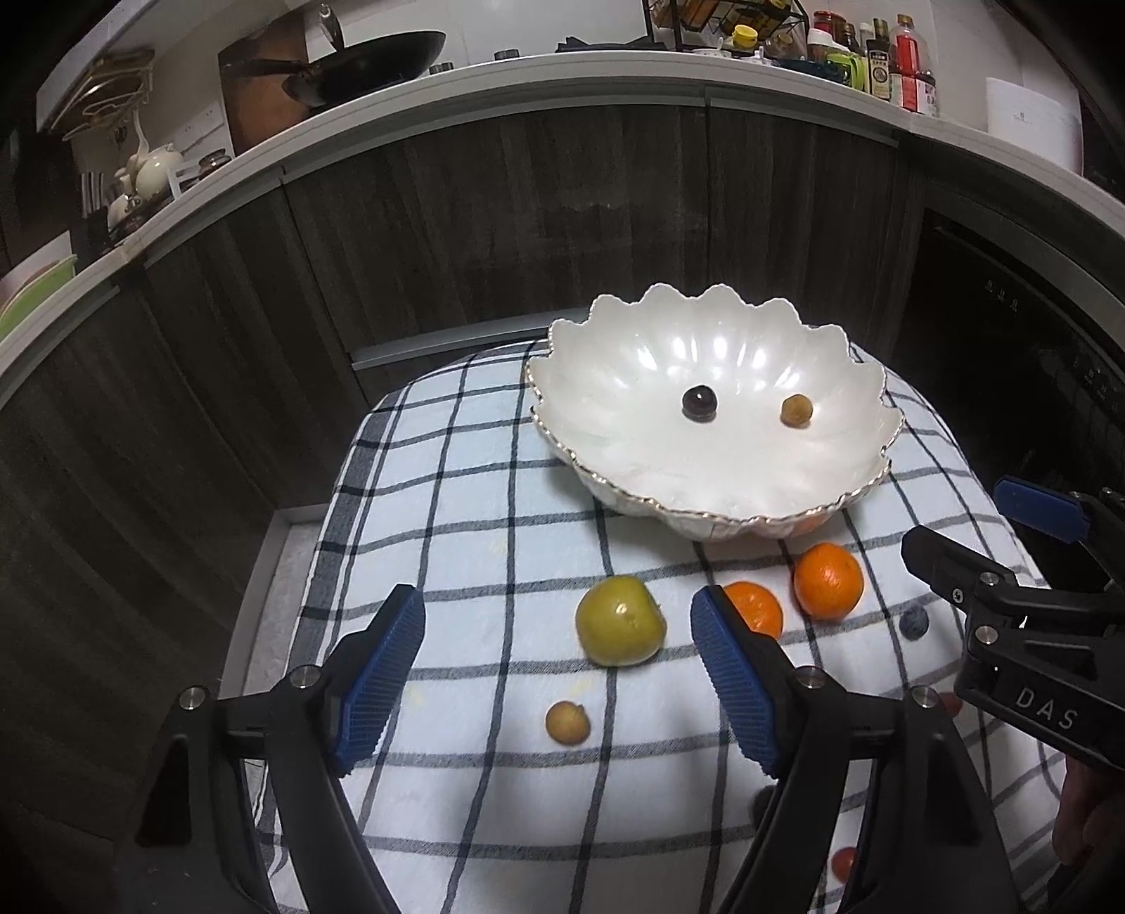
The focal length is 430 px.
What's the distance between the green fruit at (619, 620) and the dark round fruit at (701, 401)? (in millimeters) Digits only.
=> 202
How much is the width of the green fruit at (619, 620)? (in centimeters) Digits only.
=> 4.3
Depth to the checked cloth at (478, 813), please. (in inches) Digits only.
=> 6.6
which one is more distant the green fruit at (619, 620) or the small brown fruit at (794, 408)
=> small brown fruit
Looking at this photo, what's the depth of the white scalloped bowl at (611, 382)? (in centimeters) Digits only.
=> 37.3
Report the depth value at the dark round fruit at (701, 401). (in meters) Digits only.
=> 0.328
